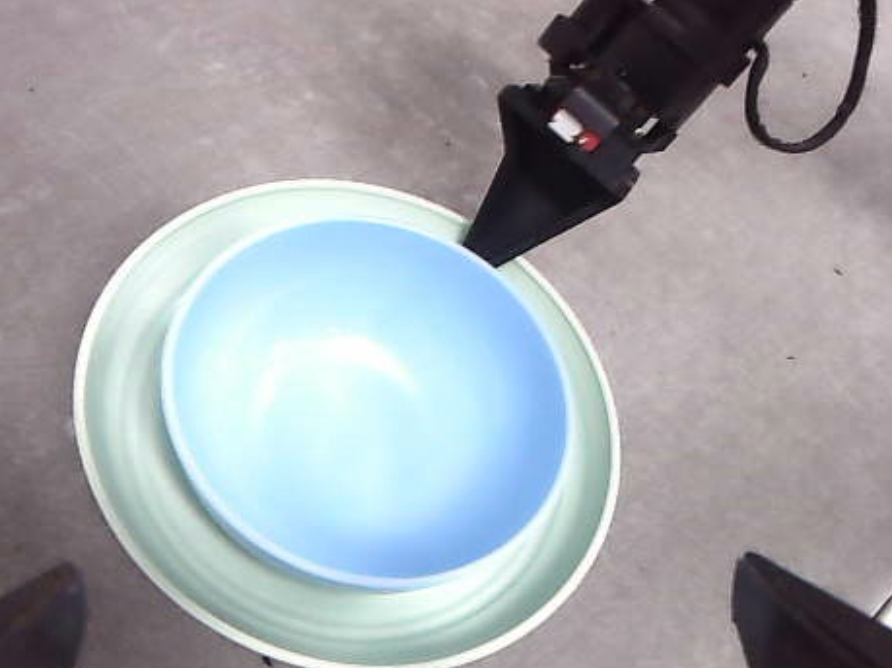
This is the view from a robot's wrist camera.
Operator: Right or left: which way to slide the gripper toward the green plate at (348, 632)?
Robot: Pretty sure it's left.
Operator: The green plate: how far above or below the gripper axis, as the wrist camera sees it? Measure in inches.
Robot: Offset is 4.4 in down.
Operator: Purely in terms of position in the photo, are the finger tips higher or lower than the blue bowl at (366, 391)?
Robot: In the photo, the finger tips appear lower than the blue bowl at (366, 391).
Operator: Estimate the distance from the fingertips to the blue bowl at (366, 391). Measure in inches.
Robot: Something like 9.3 in.
